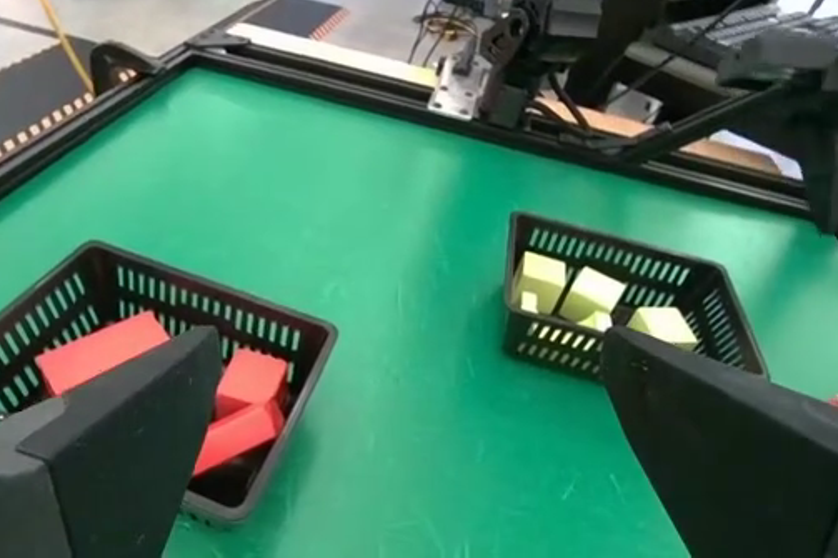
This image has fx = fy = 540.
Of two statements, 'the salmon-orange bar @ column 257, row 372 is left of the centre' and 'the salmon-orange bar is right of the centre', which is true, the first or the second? the first
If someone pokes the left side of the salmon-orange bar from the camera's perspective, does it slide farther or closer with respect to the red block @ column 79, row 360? farther
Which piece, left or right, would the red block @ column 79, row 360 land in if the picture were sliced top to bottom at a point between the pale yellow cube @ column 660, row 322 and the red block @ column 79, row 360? left
